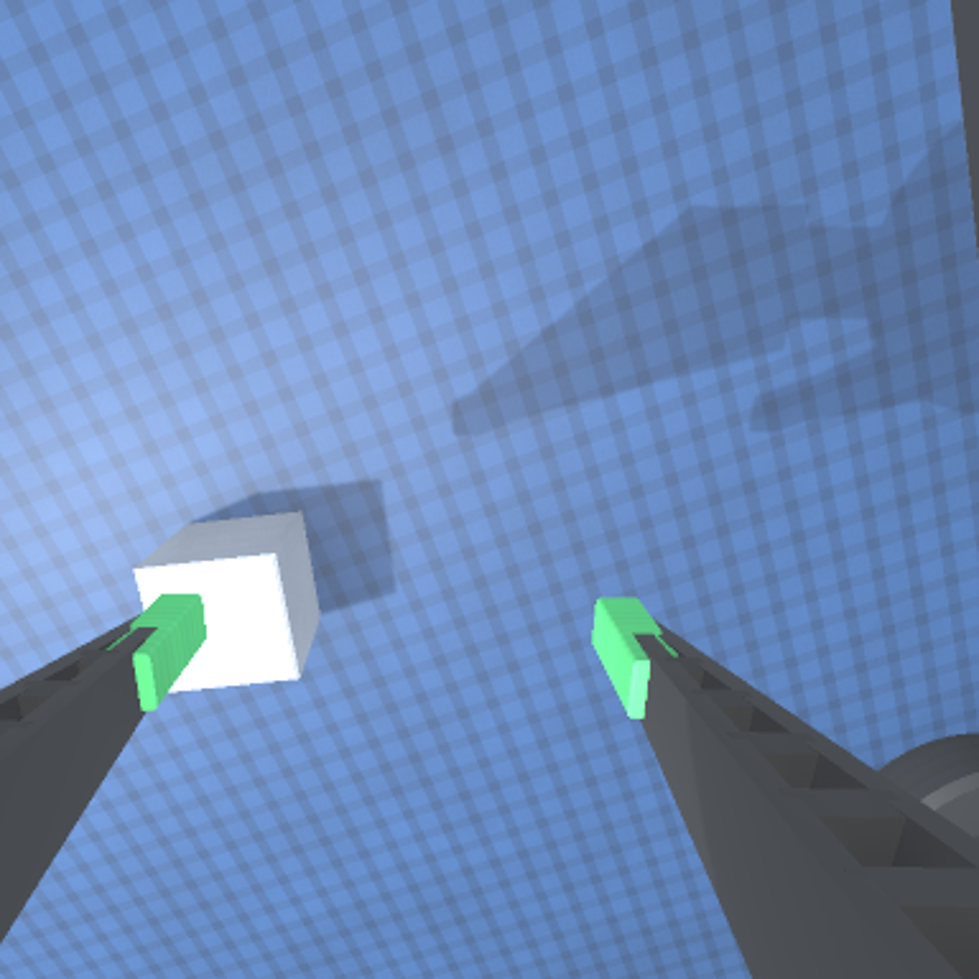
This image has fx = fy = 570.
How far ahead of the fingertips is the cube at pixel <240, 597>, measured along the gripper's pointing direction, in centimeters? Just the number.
4.3
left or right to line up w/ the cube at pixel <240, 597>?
left
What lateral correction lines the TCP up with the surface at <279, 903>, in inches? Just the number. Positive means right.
-2.3
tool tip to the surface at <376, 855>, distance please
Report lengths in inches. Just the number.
6.9
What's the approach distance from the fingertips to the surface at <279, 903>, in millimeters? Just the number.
81
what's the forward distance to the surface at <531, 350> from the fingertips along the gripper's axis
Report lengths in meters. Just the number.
0.086
